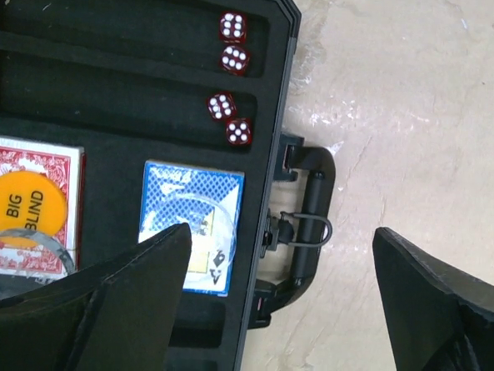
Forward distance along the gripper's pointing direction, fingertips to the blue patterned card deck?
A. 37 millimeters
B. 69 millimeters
B
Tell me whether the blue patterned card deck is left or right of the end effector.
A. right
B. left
B
